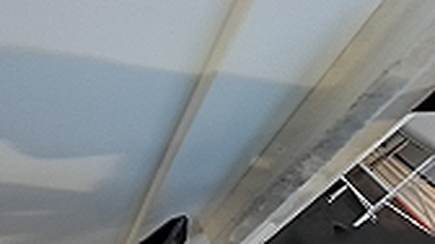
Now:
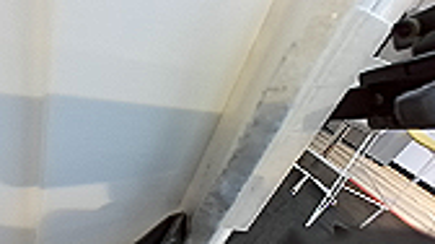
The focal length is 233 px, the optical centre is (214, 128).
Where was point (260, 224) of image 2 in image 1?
[291, 229]
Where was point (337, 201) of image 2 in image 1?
[378, 217]
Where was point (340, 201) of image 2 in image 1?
[381, 218]
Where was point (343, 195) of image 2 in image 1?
[385, 213]
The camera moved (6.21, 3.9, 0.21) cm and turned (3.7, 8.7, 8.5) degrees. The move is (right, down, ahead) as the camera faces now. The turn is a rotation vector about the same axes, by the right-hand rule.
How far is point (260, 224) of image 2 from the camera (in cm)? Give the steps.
Same point in image 1: (291, 229)
Lens distortion: small
Without the rotation = (291, 229) rotated by (-3.7, -8.7, -8.5) degrees = (270, 233)
Disparity in x = 270 - 260 = 10 px
Pixels from centre = 270 - 214 = 56 px
Depth = (focal length · move right - pixels from centre · move ahead) / disparity = (233 · 6.21 - 56 · 0.21) / 10 = (1446.93 - 11.76) / 10 = 1435.17 / 10 = 143.5 cm
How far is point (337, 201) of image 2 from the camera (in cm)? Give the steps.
Same point in image 1: (378, 217)
Lens distortion: small
Without the rotation = (378, 217) rotated by (-3.7, -8.7, -8.5) degrees = (344, 204)
Disparity in x = 344 - 337 = 7 px, too small to triangulate
Depth by eye ≈ 194.3 cm
